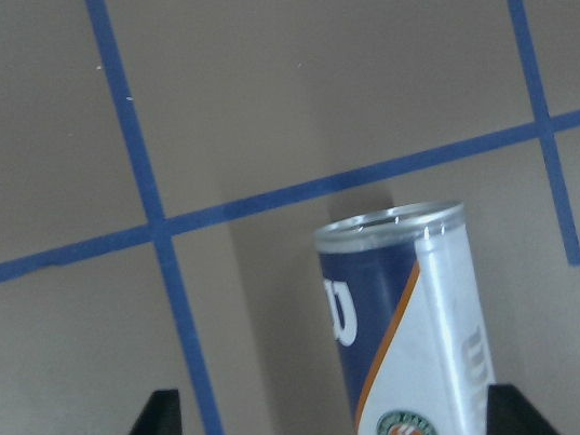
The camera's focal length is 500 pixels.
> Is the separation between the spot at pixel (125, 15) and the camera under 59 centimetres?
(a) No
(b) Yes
(b) Yes
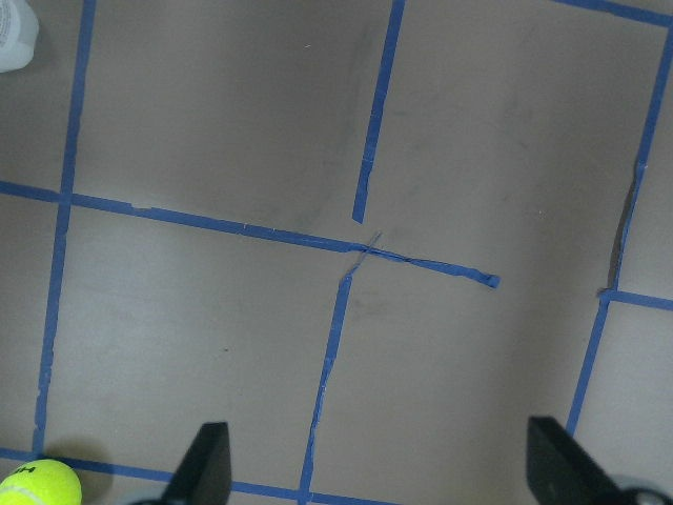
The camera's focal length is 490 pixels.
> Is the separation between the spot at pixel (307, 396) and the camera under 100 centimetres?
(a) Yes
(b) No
(a) Yes
